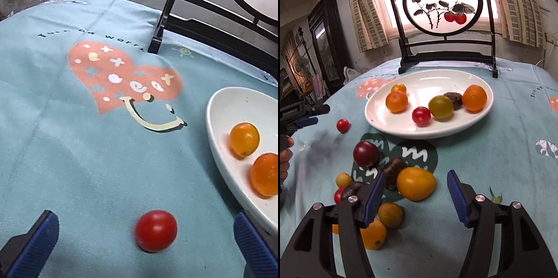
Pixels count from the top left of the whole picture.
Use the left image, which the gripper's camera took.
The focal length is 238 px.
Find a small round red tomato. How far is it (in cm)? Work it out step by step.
Location: (156, 231)
Endpoints: (134, 231), (177, 231)
Apparent span = 177 - 134 = 43 px
Real span: about 3.0 cm
Distance = focal length * real span / apparent span = 238 * 3.0 / 43 = 16.6 cm
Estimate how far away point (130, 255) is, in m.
0.157
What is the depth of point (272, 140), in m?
0.307
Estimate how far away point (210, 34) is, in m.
0.421
